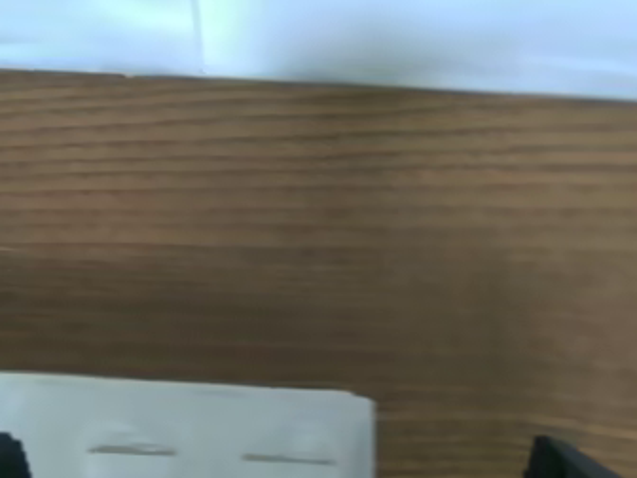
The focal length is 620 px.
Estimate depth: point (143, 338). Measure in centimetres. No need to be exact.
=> Roughly 22 cm.
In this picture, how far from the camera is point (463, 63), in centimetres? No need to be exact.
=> Roughly 26 cm.
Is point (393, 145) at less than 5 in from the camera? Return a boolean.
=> false
